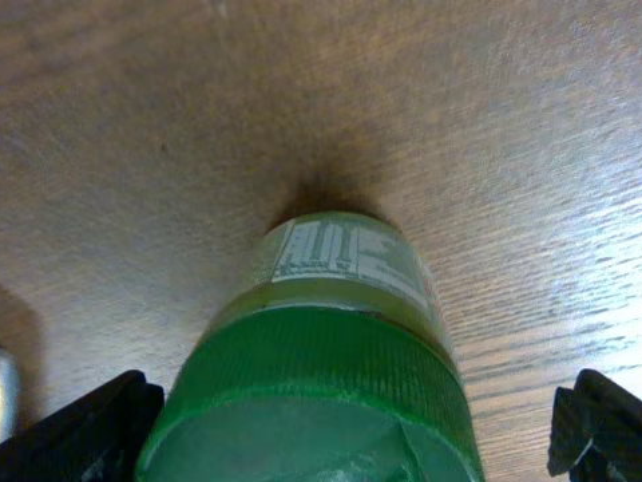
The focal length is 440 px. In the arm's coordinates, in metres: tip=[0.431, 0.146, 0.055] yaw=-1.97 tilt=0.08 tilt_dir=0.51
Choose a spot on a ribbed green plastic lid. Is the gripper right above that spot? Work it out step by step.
Ribbed green plastic lid: at (331, 366)
Spot straight below the gripper: (346, 273)
Gap right in the image ≈ 0.001 m
Gap up in the image ≈ 0.023 m (measured in the arm's xy plane; from this camera angle, the point appears below the landing spot)
Image right, in the arm's axes = (cos(yaw), sin(yaw)) = (cos(-1.97), sin(-1.97)) = (-0.389, -0.921)
Image up, in the arm's axes = (-sin(yaw), cos(yaw)) = (0.921, -0.389)
Move = gap right · image right + gap up · image up = 0.001 · (-0.389, -0.921) + 0.023 · (0.921, -0.389) = (0.021, -0.010) m
Target = tip + move = (0.431, 0.146) + (0.021, -0.010) = (0.452, 0.136) m
Distance to move = √(0.021² + (-0.010)²) = 0.023 m
Lined up (within 0.02 m)? 0.023 ≥ 0.02, so no
